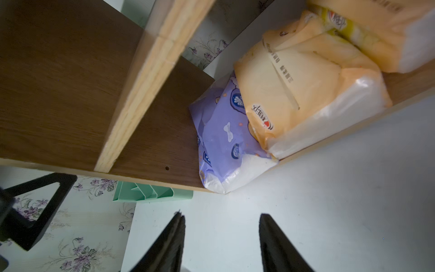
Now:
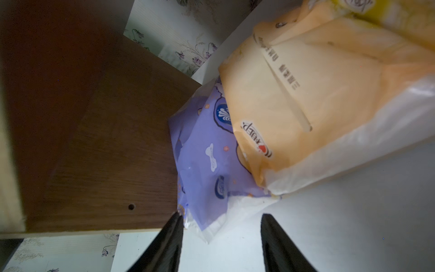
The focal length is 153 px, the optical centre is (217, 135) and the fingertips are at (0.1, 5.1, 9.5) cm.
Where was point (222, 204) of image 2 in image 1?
[237, 162]
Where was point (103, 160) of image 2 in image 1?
[146, 133]
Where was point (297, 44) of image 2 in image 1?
[293, 52]
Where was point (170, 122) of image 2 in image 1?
[191, 108]
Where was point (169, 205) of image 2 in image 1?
[192, 171]
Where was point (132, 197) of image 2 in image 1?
[167, 162]
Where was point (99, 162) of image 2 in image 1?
[144, 134]
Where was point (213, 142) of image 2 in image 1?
[230, 121]
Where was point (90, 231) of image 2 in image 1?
[143, 180]
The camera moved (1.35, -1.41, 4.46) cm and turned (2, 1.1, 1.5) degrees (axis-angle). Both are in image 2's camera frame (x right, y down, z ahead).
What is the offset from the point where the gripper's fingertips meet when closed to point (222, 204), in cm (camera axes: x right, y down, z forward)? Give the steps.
Match in image 1: (237, 162)
Lens distortion: small
Corrected for the turn = (237, 162) rotated by (-2, -1.1, -1.5) degrees = (235, 167)
Shift in y = 167 - 204 = -37 px
Pixels from centre = 167 - 135 = 32 px
Depth = (focal length × move down - pixels from centre × move ahead) / shift = (153 × (-1.41) - 32 × 4.46) / (-37) = (-215.73 - 142.72) / (-37) = -358.45 / (-37) = 9.7 cm
Right of the camera ≈ 0.3 cm
Down from the camera ≈ 4.1 cm
Offset = (right, down, depth) - fingertips = (0.3, 4.1, 9.7) - (0.1, 5.1, 9.5) = (0.2, -1.0, 0.2) cm
Would the fingertips close on that exact spot? maybe
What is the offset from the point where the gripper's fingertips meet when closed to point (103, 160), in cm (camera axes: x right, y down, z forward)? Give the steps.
Match in image 1: (146, 133)
Lens distortion: small
Corrected for the turn = (146, 133) rotated by (-2, -1.1, -1.5) degrees = (142, 140)
Shift in x = 142 - 103 = 39 px
Pixels from centre = 142 - 217 = -75 px
Depth = (focal length × move right - pixels from centre × move ahead) / shift = (153 × 1.35 - (-75) × 4.46) / 39 = (206.55 - (-334.5)) / 39 = 541.05 / 39 = 13.9 cm
Right of the camera ≈ -10.4 cm
Down from the camera ≈ 2.1 cm
Offset = (right, down, depth) - fingertips = (-10.4, 2.1, 13.9) - (0.1, 5.1, 9.5) = (-10.5, -3.0, 4.4) cm
Would the fingertips close on that exact spot? no
